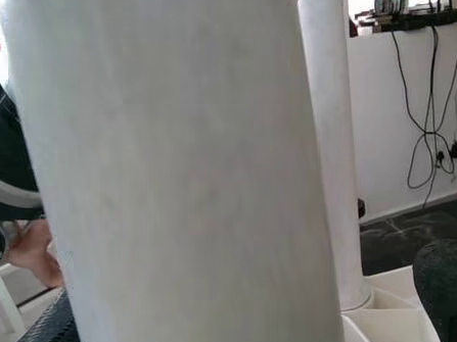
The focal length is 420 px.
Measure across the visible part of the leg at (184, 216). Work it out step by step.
Real span ≈ 4.0 cm
Edges: (54, 234), (323, 198)
Span in the image = √((323 - 54)² + (234 - 198)²) = 271 px
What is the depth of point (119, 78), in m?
0.052
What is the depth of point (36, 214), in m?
0.223
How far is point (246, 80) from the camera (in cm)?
5.3
